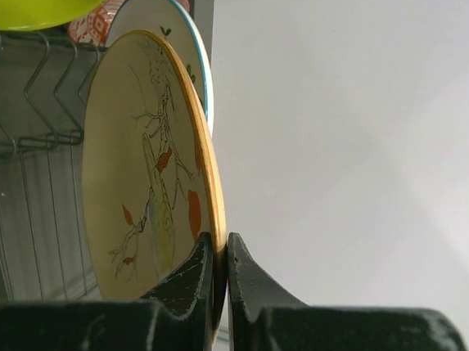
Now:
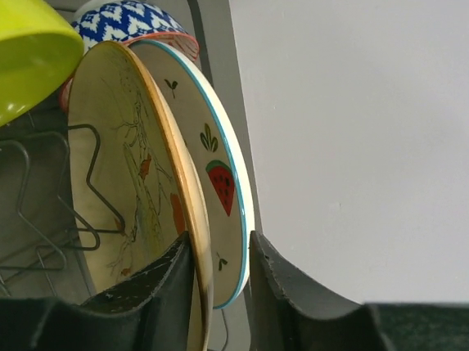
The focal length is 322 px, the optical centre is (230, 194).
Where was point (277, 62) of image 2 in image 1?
[245, 55]
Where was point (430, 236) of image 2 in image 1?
[342, 230]
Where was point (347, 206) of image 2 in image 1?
[281, 193]
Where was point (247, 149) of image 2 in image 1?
hidden
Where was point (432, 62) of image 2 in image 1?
[367, 86]
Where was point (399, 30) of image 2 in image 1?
[347, 53]
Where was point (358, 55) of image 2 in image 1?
[312, 65]
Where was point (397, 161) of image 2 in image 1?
[327, 161]
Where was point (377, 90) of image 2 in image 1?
[322, 98]
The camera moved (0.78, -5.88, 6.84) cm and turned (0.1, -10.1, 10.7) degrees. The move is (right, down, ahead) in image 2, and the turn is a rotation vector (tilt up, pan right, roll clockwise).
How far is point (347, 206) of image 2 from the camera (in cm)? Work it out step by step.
Match in image 1: (281, 193)
Lens distortion: small
Corrected for the turn = (281, 193) rotated by (-0.1, 10.1, -10.7) degrees = (340, 178)
Disparity in y = 178 - 206 = -28 px
Pixels from centre = 178 - 194 = -16 px
Depth = (focal length * move down - pixels from centre * move ahead) / disparity = (322 * (-5.88) - (-16) * 6.84) / (-28) = (-1893.36 - (-109.44)) / (-28) = -1783.92 / (-28) = 63.7 cm
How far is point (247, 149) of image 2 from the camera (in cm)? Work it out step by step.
Match in image 1: hidden, so can't triangulate
Estimated depth: about 66.8 cm
